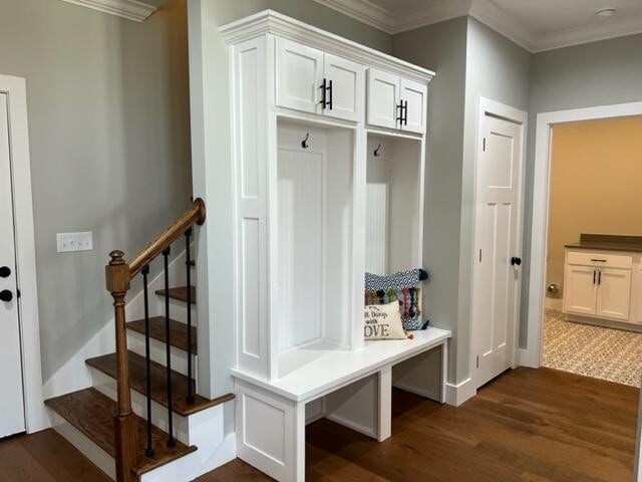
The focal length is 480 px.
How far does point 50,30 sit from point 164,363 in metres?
2.04

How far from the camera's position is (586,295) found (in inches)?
212

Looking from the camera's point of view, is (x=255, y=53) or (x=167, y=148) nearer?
(x=255, y=53)

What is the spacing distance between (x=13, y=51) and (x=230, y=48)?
4.14 ft

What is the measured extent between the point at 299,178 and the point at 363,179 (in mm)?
371

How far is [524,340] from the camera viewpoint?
13.3ft

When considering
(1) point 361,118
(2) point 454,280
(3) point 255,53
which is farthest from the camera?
(2) point 454,280

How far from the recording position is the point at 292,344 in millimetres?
2820

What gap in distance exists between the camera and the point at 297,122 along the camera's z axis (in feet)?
8.32

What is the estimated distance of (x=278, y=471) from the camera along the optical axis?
93.4 inches

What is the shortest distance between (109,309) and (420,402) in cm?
219

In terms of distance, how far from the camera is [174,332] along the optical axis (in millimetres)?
2904

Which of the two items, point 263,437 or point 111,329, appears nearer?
point 263,437

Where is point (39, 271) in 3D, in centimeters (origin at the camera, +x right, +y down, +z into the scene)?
(-165, 18, 281)

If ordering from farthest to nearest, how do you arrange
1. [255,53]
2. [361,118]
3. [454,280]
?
[454,280]
[361,118]
[255,53]

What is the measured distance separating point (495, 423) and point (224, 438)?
1.69 metres

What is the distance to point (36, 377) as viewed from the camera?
2801 millimetres

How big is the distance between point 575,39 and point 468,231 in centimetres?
178

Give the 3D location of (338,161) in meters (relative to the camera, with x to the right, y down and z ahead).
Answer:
(0.10, -0.47, 2.81)

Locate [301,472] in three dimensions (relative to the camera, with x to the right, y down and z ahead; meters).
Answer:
(-0.09, 1.11, 2.30)

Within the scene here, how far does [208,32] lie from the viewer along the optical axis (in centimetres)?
232

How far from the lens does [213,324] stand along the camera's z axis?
243 cm
